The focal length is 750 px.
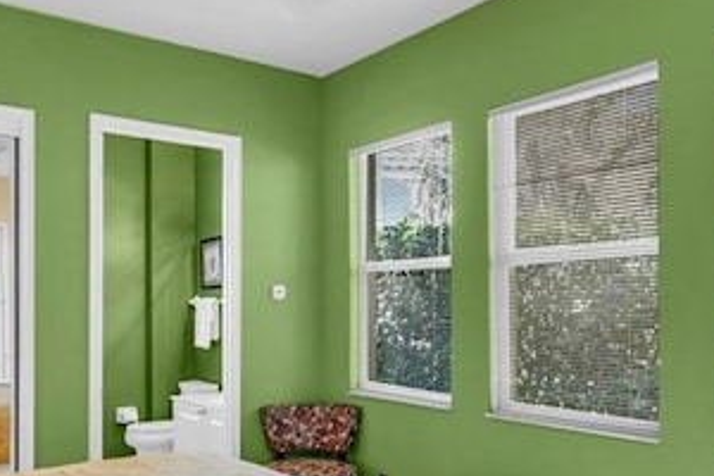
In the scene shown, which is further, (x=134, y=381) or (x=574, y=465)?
(x=134, y=381)

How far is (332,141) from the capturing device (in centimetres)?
468

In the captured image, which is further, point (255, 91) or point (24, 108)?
point (255, 91)

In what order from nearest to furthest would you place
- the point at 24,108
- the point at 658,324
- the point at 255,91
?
the point at 658,324, the point at 24,108, the point at 255,91

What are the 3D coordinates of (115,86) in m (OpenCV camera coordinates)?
(-1.27, -0.78, 3.98)

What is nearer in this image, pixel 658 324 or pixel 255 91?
pixel 658 324

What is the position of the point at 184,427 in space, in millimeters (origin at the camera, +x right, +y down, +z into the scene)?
(-968, 1062, 4083)

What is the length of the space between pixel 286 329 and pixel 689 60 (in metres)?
2.59

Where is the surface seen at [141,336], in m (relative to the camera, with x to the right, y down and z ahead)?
(-1.17, 0.54, 3.99)

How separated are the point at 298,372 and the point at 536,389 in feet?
5.26

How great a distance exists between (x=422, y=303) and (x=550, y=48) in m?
1.44

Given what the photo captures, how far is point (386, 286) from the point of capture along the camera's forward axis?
171 inches

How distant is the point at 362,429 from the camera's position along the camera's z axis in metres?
4.26

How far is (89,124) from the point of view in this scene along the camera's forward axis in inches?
152

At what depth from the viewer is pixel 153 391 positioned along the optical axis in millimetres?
3992

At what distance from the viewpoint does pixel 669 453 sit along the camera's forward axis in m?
2.79

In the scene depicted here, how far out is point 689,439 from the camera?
2.74 meters

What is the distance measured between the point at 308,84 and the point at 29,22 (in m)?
1.67

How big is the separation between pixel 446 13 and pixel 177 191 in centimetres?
171

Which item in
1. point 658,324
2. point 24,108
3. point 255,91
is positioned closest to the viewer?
point 658,324

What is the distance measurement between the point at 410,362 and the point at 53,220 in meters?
2.01

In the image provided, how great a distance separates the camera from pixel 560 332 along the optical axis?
334cm

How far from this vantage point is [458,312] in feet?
12.3
